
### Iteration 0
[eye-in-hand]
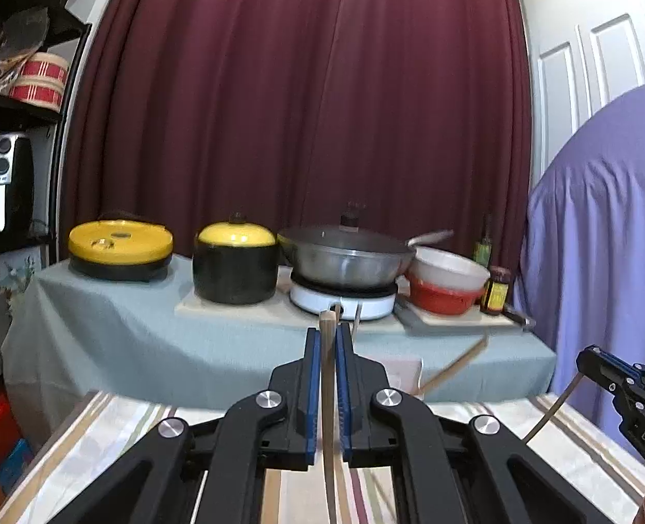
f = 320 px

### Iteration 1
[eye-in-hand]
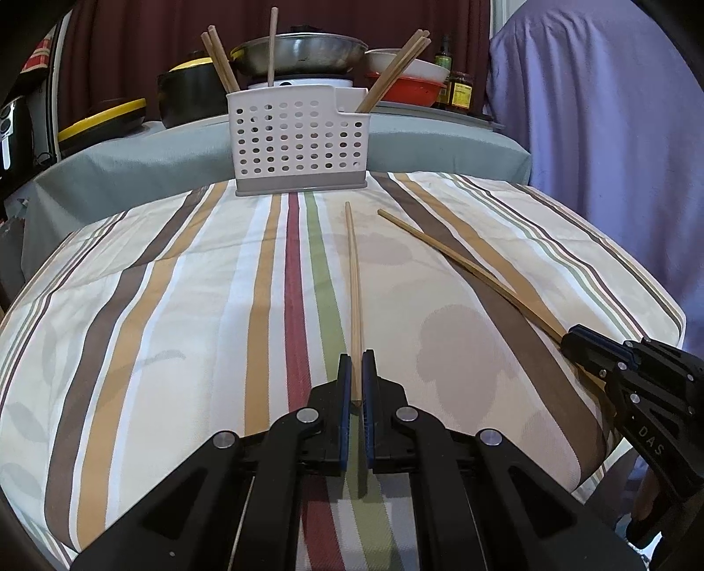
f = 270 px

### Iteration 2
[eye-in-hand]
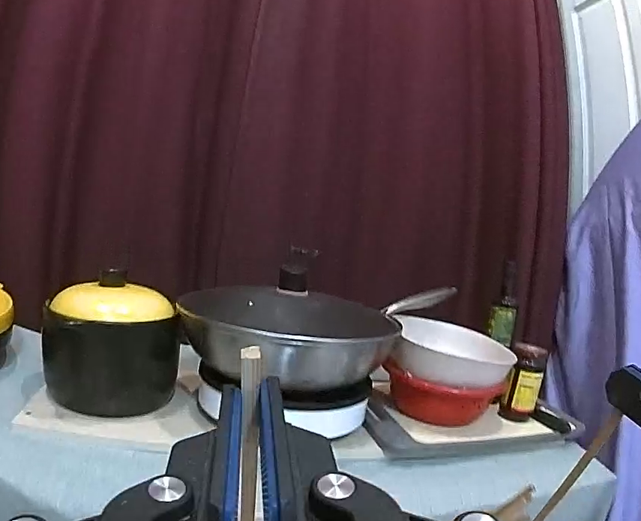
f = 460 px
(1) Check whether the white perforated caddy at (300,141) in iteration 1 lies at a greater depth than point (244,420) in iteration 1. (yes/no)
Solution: Yes
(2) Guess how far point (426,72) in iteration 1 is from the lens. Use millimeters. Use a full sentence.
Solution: The image puts point (426,72) in iteration 1 at a depth of 460 millimetres.
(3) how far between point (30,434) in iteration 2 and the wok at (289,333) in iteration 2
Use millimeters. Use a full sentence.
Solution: The wok at (289,333) in iteration 2 lies at a distance from point (30,434) in iteration 2 of about 365 millimetres.
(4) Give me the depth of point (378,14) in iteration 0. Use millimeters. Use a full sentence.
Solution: From where the picture was taken, point (378,14) in iteration 0 is about 871 millimetres away.
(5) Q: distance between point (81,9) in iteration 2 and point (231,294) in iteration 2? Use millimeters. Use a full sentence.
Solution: The 3D distance between point (81,9) in iteration 2 and point (231,294) in iteration 2 comes to 803 millimetres.
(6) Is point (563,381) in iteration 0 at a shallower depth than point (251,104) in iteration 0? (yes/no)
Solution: Yes
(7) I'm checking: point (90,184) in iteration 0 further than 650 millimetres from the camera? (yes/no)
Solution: Yes
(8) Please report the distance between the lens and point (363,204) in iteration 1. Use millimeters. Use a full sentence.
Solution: The distance between the lens and point (363,204) in iteration 1 is 305 millimetres.
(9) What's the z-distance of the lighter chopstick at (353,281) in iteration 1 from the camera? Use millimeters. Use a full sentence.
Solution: Seen from the camera, the lighter chopstick at (353,281) in iteration 1 lies at a depth of 187 millimetres.
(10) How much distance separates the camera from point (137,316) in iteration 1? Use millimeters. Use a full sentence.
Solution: The camera is separated from point (137,316) in iteration 1 by 148 millimetres.
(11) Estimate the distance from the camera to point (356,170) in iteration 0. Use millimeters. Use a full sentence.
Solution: The camera is separated from point (356,170) in iteration 0 by 1045 millimetres.
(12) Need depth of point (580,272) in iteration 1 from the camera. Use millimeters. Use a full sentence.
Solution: Seen from the camera, point (580,272) in iteration 1 lies at a depth of 219 millimetres.
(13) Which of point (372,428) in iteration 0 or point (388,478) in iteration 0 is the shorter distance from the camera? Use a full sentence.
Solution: Of point (372,428) in iteration 0 and point (388,478) in iteration 0, nearest the camera position is point (372,428) in iteration 0.
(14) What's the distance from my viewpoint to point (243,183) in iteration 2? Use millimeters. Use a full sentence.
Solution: Relative to the camera, point (243,183) in iteration 2 sits at a depth of 968 millimetres.
